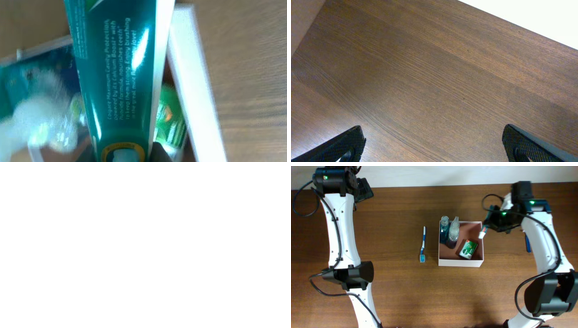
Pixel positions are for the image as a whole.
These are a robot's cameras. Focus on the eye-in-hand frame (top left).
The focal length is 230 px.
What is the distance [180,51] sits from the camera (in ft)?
0.592

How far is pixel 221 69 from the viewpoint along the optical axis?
24.0 centimetres

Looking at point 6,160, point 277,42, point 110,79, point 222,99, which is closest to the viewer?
point 110,79

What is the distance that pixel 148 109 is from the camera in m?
0.067

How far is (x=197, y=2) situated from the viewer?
230 mm

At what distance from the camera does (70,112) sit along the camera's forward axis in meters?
0.206

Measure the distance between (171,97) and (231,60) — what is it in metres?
0.069

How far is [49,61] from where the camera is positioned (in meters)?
0.222

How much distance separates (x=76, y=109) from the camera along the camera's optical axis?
0.213 meters

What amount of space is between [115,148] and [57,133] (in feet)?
0.484

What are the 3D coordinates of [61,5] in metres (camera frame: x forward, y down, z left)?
(0.292, -0.100, 0.108)

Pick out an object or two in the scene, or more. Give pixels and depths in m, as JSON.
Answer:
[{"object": "green-and-white plastic toothpaste tube", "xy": [119, 50], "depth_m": 0.058}]

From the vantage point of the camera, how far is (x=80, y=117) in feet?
0.708

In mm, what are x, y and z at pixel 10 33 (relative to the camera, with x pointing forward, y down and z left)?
(345, -75, 213)

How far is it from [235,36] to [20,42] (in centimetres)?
30.2

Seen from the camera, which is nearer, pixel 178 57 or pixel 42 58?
pixel 178 57

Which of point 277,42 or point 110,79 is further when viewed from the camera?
point 277,42

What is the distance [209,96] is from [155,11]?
0.667 ft
